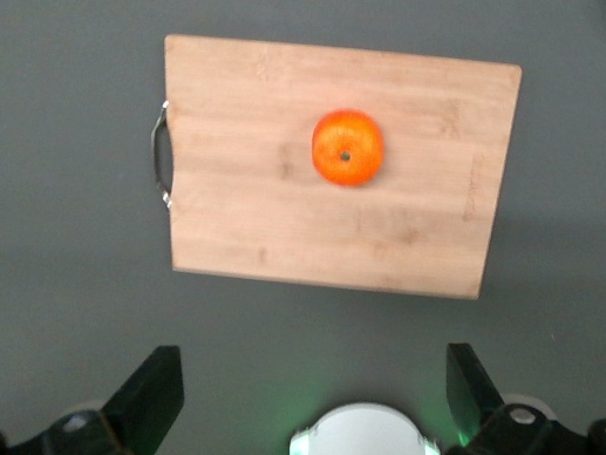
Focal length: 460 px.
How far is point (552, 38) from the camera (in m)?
0.416
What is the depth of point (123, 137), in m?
0.459
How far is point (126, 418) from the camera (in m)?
0.115
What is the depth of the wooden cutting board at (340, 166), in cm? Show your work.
Actual span ≈ 32.6 cm
Opposite edges: (172, 152), (500, 181)
Span in the image = √((500 - 172)² + (181 - 152)²) = 329 px
Distance from the camera = focal length × actual span / span in the image = 460 × 32.6 / 329 = 45.6 cm
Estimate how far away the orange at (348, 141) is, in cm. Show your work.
Actual span ≈ 6.7 cm
Opposite edges: (348, 109), (348, 184)
Span in the image = 184 - 109 = 75 px
Distance from the camera = focal length × actual span / span in the image = 460 × 6.7 / 75 = 41.1 cm
